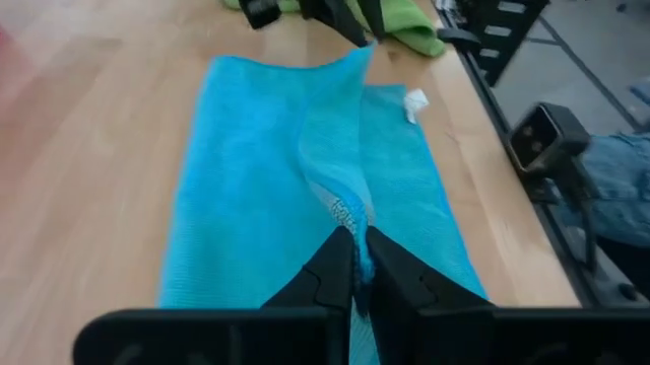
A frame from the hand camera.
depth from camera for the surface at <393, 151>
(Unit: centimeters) ~28.2 centimeters
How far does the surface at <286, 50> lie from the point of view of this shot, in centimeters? ~36.5 centimeters
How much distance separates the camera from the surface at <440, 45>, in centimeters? ~39.2 centimeters
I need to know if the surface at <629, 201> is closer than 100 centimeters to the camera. Yes
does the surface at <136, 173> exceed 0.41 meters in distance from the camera No
